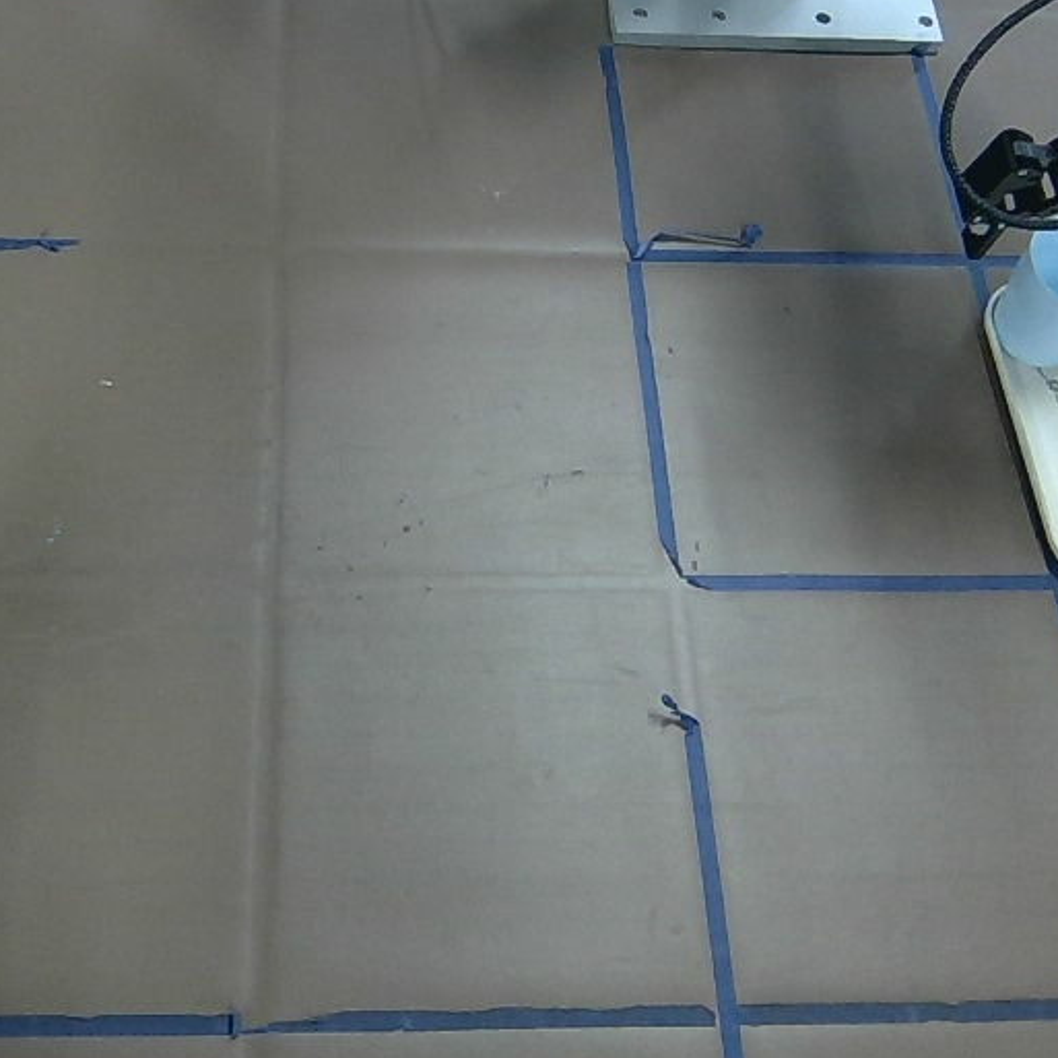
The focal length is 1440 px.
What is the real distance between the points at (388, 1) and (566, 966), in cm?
68.8
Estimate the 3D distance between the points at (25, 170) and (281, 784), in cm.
46.0
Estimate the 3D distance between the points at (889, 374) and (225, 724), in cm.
48.5
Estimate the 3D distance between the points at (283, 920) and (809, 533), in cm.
39.1
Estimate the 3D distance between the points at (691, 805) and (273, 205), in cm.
47.3
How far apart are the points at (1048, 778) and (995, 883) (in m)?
0.072
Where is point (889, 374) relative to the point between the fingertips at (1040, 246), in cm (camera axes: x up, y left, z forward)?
-8.0, 7.7, 4.9
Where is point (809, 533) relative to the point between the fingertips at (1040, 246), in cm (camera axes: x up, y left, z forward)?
-17.8, 14.6, -0.7
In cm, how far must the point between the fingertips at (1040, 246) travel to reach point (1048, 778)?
32.1
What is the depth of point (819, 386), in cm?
94.0
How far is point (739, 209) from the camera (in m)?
1.004
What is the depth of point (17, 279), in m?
0.950
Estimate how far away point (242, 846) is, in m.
0.776
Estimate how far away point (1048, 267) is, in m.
0.938
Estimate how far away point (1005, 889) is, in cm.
78.5
